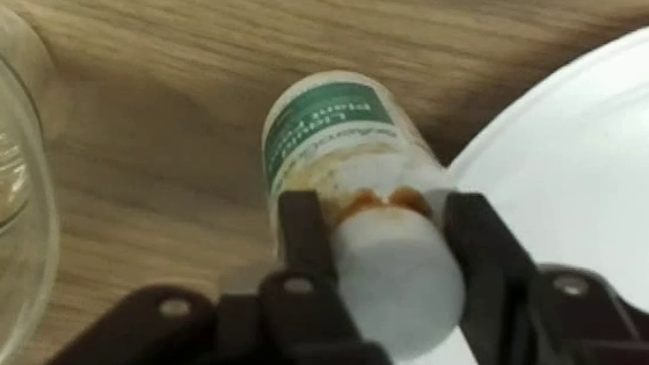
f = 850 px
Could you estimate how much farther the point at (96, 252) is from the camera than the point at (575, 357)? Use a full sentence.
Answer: With the point at (575, 357) set to zero depth, the point at (96, 252) sits at 0.172 metres.
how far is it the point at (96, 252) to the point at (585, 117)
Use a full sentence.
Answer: The distance from the point at (96, 252) to the point at (585, 117) is 0.162 metres.
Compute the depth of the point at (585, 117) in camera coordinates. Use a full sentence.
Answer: The point at (585, 117) has a depth from the camera of 0.270 metres.
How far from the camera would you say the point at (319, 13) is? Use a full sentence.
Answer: Seen from the camera, the point at (319, 13) lies at a depth of 0.258 metres.
